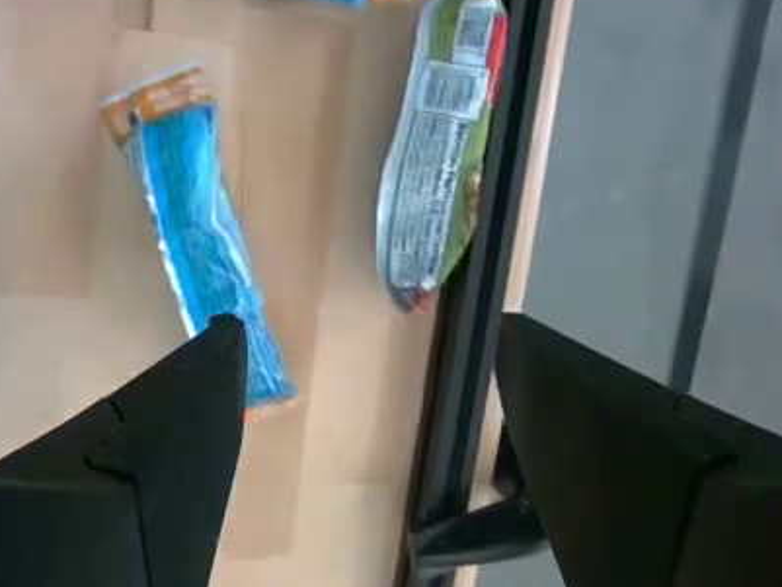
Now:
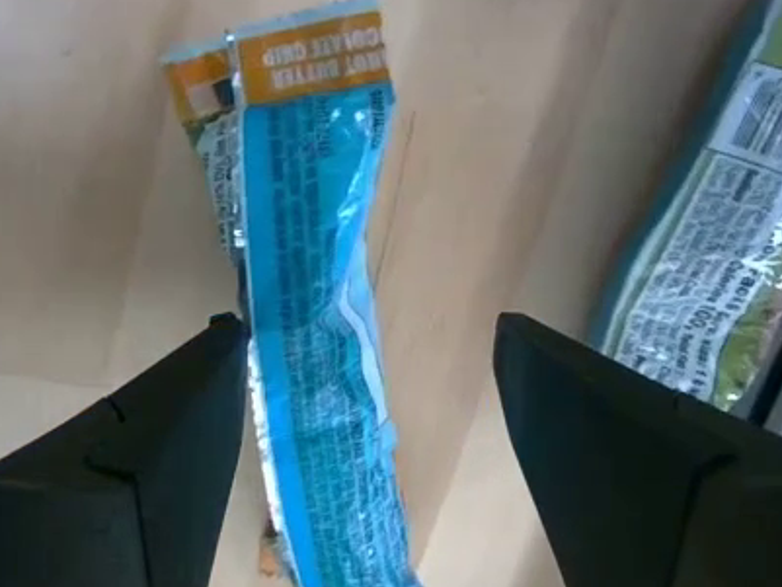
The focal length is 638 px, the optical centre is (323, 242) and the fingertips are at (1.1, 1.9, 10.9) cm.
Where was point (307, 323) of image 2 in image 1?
[191, 227]
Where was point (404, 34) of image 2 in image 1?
[227, 73]
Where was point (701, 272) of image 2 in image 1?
[423, 179]
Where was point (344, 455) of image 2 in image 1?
[227, 304]
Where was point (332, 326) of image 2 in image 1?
[207, 231]
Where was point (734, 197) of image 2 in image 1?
[429, 134]
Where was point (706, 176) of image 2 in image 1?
[415, 125]
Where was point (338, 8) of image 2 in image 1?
[180, 67]
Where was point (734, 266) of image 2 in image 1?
[439, 172]
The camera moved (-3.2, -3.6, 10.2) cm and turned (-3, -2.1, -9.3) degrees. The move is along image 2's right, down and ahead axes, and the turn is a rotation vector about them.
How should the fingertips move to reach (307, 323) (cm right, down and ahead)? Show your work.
Match in image 1: (191, 227)
Lens distortion: small
With the camera's turn undone = (191, 227) rotated by (3, 2.1, 9.3) degrees = (222, 175)
Shift in y = 175 - 323 = -148 px
Pixels from centre = 175 - 242 = -67 px
Depth = (focal length * move down - pixels from centre * move ahead) / shift = (638 * (-3.6) - (-67) * 10.2) / (-148) = (-2296.8 - (-683.4)) / (-148) = -1613.4 / (-148) = 10.9 cm
Right of the camera = (x - centre x) * depth / focal length = (307 - 323) * 10.9 / 638 = -0.3 cm
Down from the camera = (y - centre y) * depth / focal length = (323 - 242) * 10.9 / 638 = 1.4 cm
From the fingertips = (right, down, depth) - fingertips = (-0.3, 1.4, 10.9) - (1.1, 1.9, 10.9) = (-1.4, -0.5, 0.0) cm
If I closed now, would that point be between the fingertips? yes
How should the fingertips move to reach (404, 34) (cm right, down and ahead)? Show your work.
Match in image 1: (227, 73)
Lens distortion: small
With the camera's turn undone = (227, 73) rotated by (3, 2.1, 9.3) degrees = (281, 26)
Shift in x = 281 - 404 = -123 px
Pixels from centre = 281 - 323 = -42 px
Depth = (focal length * move right - pixels from centre * move ahead) / shift = (638 * (-3.2) - (-42) * 10.2) / (-123) = (-2041.6 - (-428.4)) / (-123) = -1613.2 / (-123) = 13.1 cm
Right of the camera = (x - centre x) * depth / focal length = (404 - 323) * 13.1 / 638 = 1.7 cm
Down from the camera = (y - centre y) * depth / focal length = (34 - 242) * 13.1 / 638 = -4.3 cm
From the fingertips = (right, down, depth) - fingertips = (1.7, -4.3, 13.1) - (1.1, 1.9, 10.9) = (0.6, -6.2, 2.2) cm
If I closed now, would that point be between the fingertips? no
